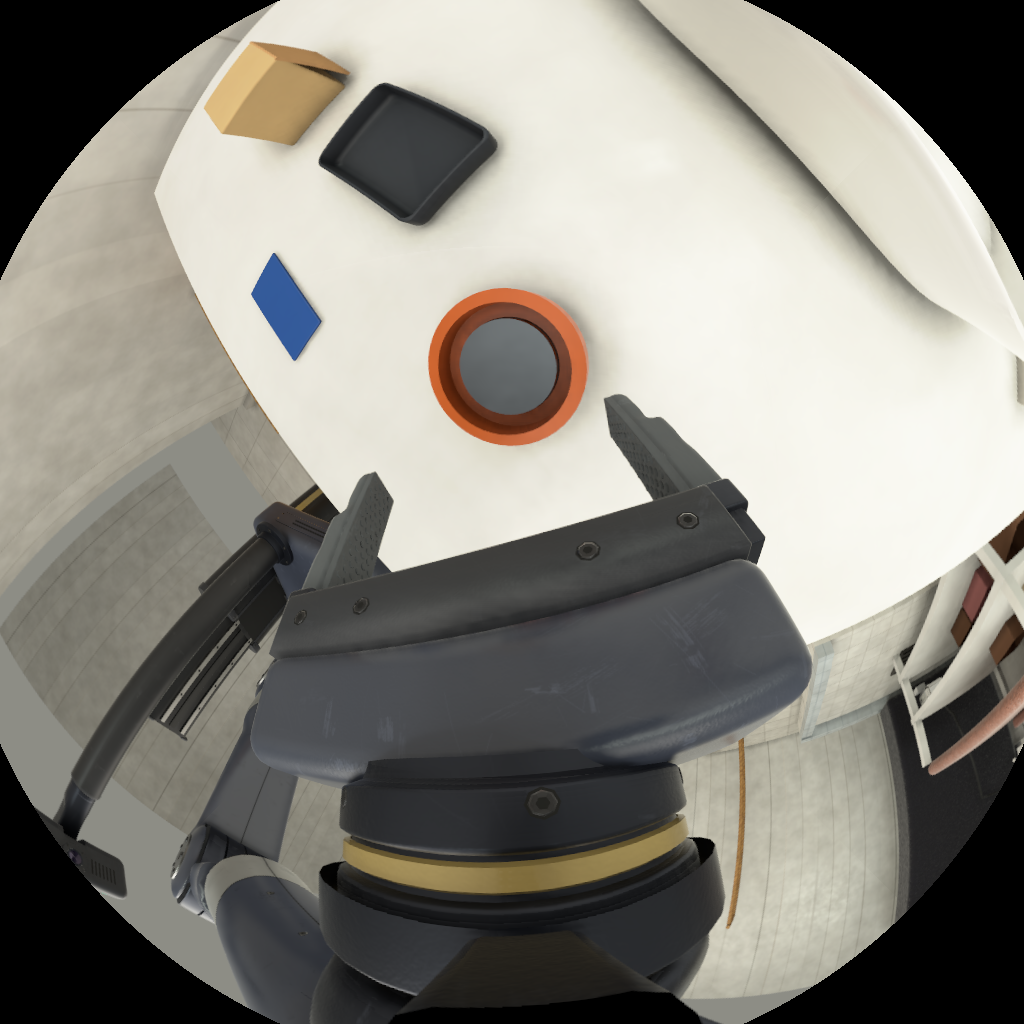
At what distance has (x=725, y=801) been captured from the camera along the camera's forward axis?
1.867 meters

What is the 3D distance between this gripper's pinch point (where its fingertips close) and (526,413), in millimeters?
69

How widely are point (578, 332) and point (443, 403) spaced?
0.305 feet

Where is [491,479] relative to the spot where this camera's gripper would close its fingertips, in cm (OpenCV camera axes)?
(-0.8, 0.0, 14.1)

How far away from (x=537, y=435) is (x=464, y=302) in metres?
0.090

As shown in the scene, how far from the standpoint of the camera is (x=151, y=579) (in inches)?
70.47

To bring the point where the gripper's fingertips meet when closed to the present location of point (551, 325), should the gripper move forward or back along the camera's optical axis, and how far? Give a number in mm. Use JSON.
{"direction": "forward", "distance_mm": 21}

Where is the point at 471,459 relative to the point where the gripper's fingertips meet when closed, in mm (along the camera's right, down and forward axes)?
(-25, -17, 135)

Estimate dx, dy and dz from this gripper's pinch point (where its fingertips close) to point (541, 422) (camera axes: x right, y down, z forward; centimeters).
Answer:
(2.8, -2.7, 4.9)

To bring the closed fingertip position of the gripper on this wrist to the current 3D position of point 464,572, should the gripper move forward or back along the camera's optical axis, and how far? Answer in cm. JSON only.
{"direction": "back", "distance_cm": 8.5}

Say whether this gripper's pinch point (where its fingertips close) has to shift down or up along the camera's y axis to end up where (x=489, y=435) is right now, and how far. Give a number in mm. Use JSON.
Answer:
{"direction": "up", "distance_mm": 20}

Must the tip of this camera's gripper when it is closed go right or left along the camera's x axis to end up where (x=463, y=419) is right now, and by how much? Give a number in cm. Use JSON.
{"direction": "left", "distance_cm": 2.0}

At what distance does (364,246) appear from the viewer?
19.8 cm

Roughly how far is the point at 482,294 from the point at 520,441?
91 millimetres

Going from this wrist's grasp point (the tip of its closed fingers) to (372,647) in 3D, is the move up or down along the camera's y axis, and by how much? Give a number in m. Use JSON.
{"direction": "down", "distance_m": 0.056}

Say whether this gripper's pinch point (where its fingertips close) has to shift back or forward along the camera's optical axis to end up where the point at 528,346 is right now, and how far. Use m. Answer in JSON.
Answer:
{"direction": "forward", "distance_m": 0.025}

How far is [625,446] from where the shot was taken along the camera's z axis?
12.7 cm

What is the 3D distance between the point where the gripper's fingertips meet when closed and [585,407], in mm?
116

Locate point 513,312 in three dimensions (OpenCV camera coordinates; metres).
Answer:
(0.001, -0.117, 0.175)

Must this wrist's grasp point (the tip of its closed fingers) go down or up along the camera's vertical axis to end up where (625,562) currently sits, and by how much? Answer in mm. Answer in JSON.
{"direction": "down", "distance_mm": 37}
